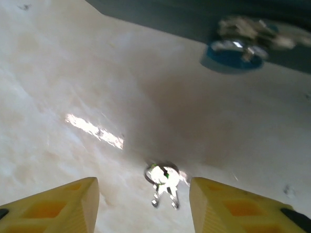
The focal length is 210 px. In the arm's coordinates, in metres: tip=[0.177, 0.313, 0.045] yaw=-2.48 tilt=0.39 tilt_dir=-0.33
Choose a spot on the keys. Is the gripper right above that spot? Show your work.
Keys: pixel (163, 183)
Where the gripper would land: (157, 158)
Offset right in the image: about 0.003 m
Offset up in the image: about -0.017 m
Image right, in the arm's axes = (cos(yaw), sin(yaw)) = (cos(-2.48), sin(-2.48)) = (-0.789, -0.614)
Image up, in the arm's axes = (-sin(yaw), cos(yaw)) = (0.614, -0.789)
Move = offset right * image right + offset up * image up = 0.003 * (-0.789, -0.614) + (-0.017) * (0.614, -0.789) = (-0.013, 0.012) m
Goal = tip + move = (0.177, 0.313) + (-0.013, 0.012) = (0.164, 0.325) m
Distance to move = sqrt((-0.013)^2 + 0.012^2) = 0.018 m
Lined up (within 0.02 m)? 0.018 < 0.02, so yes
